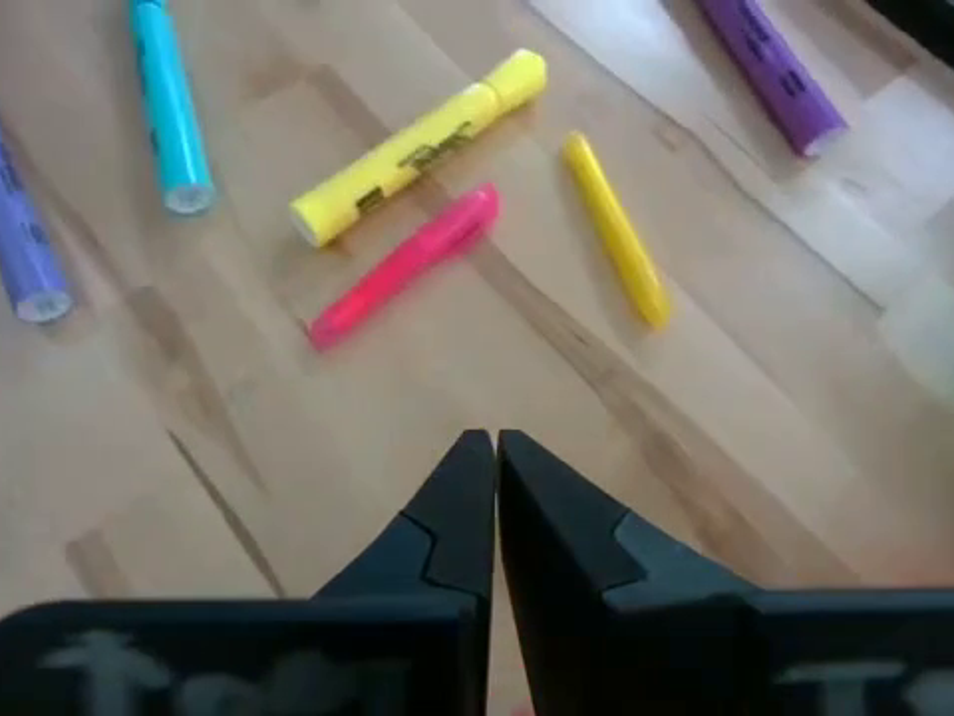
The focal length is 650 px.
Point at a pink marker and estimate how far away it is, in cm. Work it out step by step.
Position in the image: (404, 267)
Endpoints: (310, 341), (498, 197)
Span in the image = sqrt((498 - 310)^2 + (341 - 197)^2) = 237 px
Actual span: about 8.7 cm
Distance from the camera = focal length * actual span / span in the image = 650 * 8.7 / 237 = 23.9 cm
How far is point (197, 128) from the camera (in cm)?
24.1
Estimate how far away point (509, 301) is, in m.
0.234
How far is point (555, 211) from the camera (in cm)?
24.9
